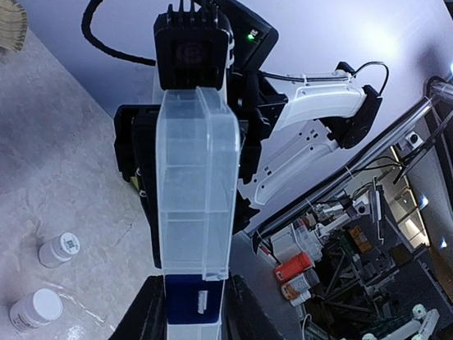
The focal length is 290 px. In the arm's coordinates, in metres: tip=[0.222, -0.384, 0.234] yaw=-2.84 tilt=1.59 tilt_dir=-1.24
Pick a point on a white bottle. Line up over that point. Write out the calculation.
White bottle: at (39, 307)
Spot straight below the gripper: below the picture
Gap right in the picture ≈ -0.004 m
Gap up in the picture ≈ 0.052 m
Picture right, in the arm's axes = (cos(yaw), sin(yaw)) = (cos(-2.84), sin(-2.84)) = (-0.955, -0.297)
Picture up, in the arm's axes = (-sin(yaw), cos(yaw)) = (0.297, -0.955)
Move = gap right × picture right + gap up × picture up = -0.004 × (-0.955, -0.297) + 0.052 × (0.297, -0.955) = (0.019, -0.048) m
Goal = tip + move = (0.222, -0.384) + (0.019, -0.048) = (0.241, -0.432) m
Length of the move = √(0.019² + (-0.048)²) = 0.052 m
Lined up to begin with (within 0.02 m)? 0.052 ≥ 0.02, so no
